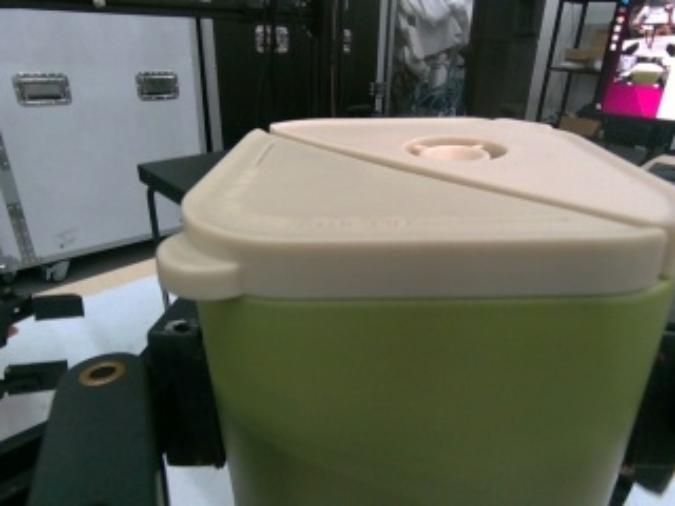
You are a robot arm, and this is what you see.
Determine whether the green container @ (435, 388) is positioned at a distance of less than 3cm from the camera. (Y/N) N
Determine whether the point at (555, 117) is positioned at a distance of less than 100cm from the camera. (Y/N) N
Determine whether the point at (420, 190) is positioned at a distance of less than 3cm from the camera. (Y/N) N
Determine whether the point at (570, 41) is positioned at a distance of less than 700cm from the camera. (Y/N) Y
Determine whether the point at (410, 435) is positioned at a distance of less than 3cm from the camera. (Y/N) N
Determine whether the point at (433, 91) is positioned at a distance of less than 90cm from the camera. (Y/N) N
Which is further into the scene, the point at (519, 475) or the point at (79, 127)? The point at (79, 127) is farther.
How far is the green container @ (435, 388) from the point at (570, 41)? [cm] Straight line: 332.9cm.
